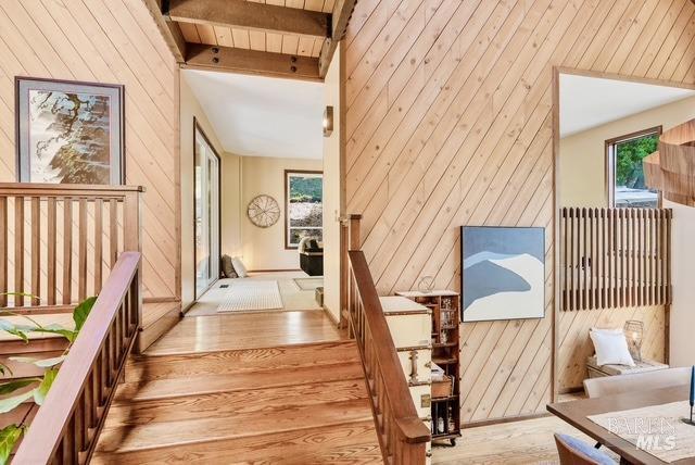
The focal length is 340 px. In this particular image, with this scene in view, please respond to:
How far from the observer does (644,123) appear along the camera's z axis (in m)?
4.66

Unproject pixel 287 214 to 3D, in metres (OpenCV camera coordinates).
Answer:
(-1.41, -0.42, 7.93)

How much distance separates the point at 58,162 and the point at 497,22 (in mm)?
4436

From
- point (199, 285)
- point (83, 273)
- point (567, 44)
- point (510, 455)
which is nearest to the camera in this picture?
point (83, 273)

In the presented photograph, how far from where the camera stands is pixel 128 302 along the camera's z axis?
215 centimetres

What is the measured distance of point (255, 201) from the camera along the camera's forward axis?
7.66 m

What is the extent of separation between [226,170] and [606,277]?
6.78 metres

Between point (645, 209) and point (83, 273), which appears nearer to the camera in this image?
point (83, 273)

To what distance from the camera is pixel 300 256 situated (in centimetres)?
737

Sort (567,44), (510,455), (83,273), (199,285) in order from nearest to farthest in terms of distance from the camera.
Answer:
(83,273), (510,455), (567,44), (199,285)

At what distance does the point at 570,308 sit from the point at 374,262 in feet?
7.78

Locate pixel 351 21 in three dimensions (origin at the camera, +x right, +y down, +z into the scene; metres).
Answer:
(0.03, -1.93, 3.09)

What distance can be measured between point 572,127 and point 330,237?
464 cm

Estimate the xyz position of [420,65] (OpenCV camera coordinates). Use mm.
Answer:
(713, -1622, 3295)

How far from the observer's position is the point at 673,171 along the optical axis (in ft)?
4.57

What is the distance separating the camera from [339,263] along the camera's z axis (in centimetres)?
294

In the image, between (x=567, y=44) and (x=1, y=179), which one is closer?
(x=1, y=179)

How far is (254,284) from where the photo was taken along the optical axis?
5566 millimetres

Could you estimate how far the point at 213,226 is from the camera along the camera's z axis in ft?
19.4

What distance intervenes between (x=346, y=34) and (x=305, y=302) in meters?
2.84

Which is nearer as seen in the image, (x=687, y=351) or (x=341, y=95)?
(x=341, y=95)

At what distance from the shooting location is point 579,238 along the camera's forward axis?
3771mm

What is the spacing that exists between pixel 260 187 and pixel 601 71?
624cm
